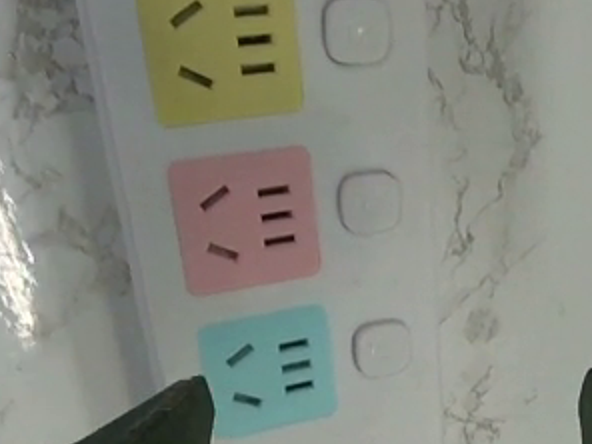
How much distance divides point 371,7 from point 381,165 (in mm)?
38

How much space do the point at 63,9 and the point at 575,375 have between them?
0.651ft

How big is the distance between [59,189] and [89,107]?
0.02 metres

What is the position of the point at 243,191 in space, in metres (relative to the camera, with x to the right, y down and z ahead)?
(-0.012, -0.007, 0.193)

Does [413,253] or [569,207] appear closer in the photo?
[413,253]

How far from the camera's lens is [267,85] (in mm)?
187

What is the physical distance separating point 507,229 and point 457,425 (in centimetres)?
7.1

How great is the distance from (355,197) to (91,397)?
0.10m

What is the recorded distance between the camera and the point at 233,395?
0.21 meters

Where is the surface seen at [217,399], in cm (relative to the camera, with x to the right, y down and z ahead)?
(-2.0, 4.7, 20.7)

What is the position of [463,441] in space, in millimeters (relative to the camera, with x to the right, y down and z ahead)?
(59, 77, 266)

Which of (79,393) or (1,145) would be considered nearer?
(1,145)

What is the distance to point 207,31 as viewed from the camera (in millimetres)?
182

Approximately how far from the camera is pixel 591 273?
0.26 meters

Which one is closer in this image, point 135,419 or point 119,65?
point 135,419

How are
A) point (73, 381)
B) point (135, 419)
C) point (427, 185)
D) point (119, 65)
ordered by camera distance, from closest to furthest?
point (135, 419)
point (119, 65)
point (427, 185)
point (73, 381)

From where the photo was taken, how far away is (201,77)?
0.605 feet

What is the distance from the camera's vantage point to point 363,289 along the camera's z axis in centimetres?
20.7

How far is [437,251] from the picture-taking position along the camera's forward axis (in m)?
0.24

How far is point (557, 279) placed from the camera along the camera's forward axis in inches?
10.04

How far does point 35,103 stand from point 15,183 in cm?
2.1

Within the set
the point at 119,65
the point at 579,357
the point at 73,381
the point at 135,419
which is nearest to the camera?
the point at 135,419

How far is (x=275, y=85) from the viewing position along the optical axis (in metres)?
0.19
